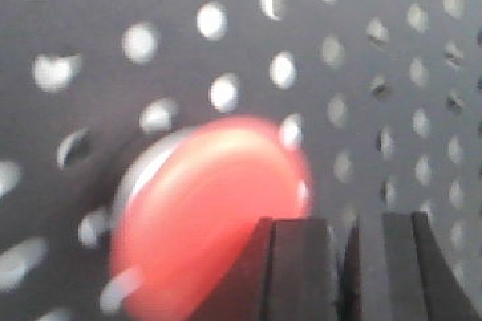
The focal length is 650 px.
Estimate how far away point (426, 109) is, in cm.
19.0
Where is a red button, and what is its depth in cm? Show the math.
Pixel: (230, 175)
Edges: (136, 271), (282, 144)
Apparent size = √((282 − 136)² + (271 − 144)²) = 194 px
Actual size ≈ 3.7 cm
Distance = focal length × actual size ÷ apparent size = 650 × 3.7 ÷ 194 = 12.4 cm
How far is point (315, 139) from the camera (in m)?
0.162
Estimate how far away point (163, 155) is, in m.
0.122
